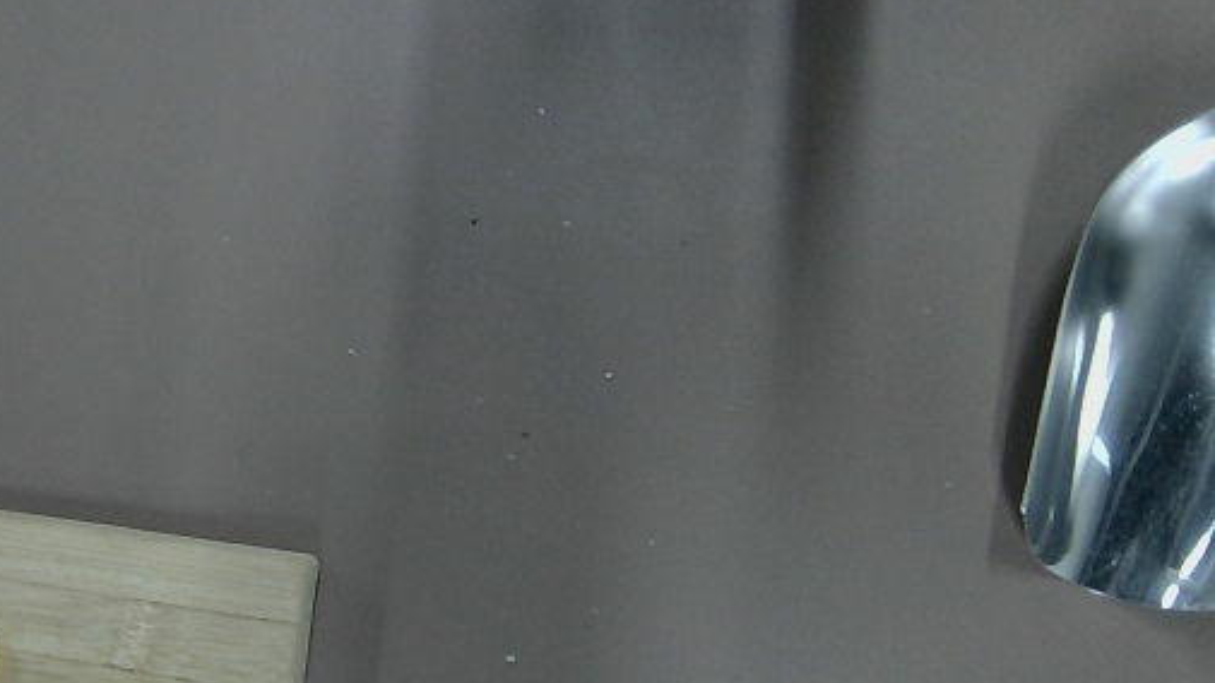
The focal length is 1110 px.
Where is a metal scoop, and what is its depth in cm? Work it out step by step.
Pixel: (1122, 474)
Edges: (1118, 176), (1118, 597)
Apparent span = 597 - 176 = 421 px
Real span ≈ 12.3 cm
Distance from the camera = focal length × real span / apparent span = 1110 × 12.3 / 421 = 32.4 cm
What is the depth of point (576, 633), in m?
0.357
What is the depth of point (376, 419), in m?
0.373
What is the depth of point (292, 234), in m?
0.384
